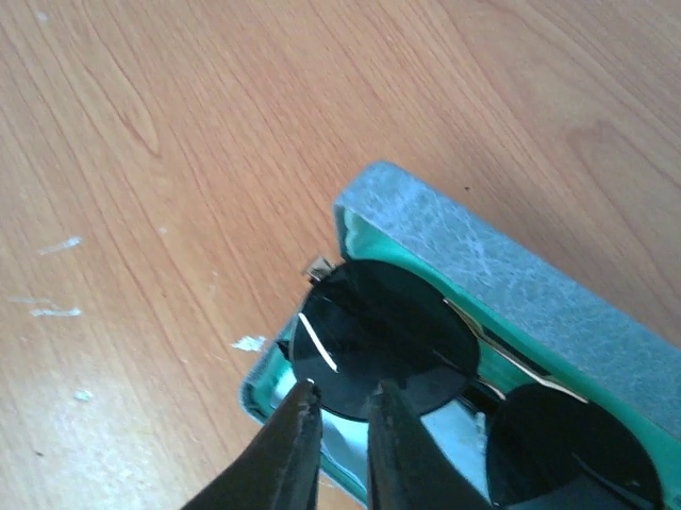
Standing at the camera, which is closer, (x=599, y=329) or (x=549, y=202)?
(x=599, y=329)

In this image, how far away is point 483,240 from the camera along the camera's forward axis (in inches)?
3.71

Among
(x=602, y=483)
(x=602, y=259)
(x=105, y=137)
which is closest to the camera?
(x=602, y=483)

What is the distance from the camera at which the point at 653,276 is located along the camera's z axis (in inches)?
6.85

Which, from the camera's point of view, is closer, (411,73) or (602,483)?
(602,483)

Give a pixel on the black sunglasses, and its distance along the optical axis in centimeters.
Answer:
(394, 329), 13.8 centimeters

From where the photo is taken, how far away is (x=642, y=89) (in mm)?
197

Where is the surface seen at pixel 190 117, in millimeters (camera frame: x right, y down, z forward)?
(-72, -65, 199)

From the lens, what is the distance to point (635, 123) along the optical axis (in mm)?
192

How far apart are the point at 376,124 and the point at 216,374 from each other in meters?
0.13

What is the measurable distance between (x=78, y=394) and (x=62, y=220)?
0.08 meters

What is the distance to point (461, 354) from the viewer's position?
13.6 centimetres

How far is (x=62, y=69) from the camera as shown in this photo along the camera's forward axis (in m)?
0.21

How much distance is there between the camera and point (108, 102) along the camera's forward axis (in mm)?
203

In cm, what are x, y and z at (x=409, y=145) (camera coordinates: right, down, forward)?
(3.2, -5.0, 19.3)

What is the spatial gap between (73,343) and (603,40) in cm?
28.4

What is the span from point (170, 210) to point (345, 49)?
11.6cm

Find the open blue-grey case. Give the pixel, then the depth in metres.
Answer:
(500, 276), 0.092 metres

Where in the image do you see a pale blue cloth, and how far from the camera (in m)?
(448,431), 0.150 m

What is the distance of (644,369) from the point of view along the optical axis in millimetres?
87
